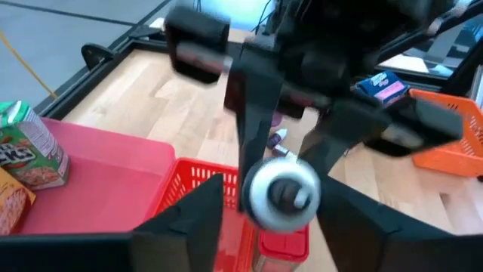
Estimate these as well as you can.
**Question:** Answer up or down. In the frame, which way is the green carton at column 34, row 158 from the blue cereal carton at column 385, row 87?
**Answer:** Down.

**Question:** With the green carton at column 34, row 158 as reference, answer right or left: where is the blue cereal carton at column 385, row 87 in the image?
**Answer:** Right.

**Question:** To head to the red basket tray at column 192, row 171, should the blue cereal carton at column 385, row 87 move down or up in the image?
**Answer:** Down.

